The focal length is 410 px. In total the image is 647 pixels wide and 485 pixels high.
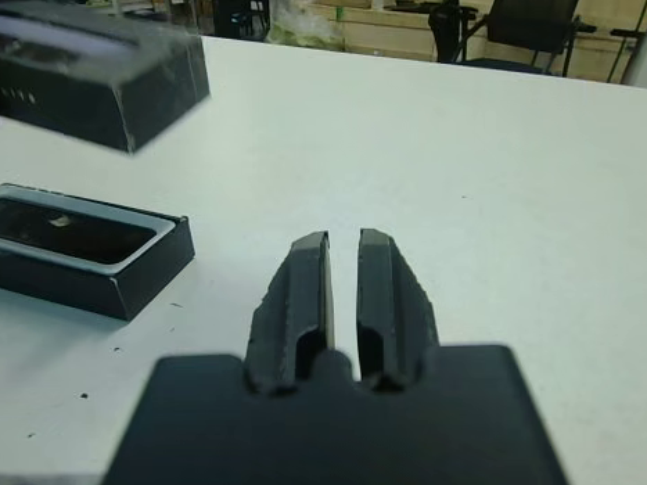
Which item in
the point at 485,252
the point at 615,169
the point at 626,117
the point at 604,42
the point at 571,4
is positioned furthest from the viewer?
the point at 604,42

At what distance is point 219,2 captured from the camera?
3.486m

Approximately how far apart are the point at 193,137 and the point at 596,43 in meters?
2.674

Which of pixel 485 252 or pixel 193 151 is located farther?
pixel 193 151

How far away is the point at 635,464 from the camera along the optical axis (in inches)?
4.73

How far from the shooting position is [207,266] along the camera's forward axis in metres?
0.201

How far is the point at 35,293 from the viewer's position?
6.96 inches

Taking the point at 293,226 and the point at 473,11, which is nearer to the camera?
the point at 293,226

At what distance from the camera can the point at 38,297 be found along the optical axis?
0.179 meters

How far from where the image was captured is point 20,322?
0.552 feet

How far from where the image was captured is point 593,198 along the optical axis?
26.7 centimetres

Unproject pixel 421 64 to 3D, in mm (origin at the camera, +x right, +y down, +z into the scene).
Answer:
(140, -253, 589)

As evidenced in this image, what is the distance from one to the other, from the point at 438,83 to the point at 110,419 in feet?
1.607

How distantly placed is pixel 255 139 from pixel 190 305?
0.642 ft

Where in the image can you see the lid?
[68,69]

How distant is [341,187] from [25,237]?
169mm

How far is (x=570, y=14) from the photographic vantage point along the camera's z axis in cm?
195.4

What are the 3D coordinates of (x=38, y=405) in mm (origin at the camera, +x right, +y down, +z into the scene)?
(-94, 54, 137)
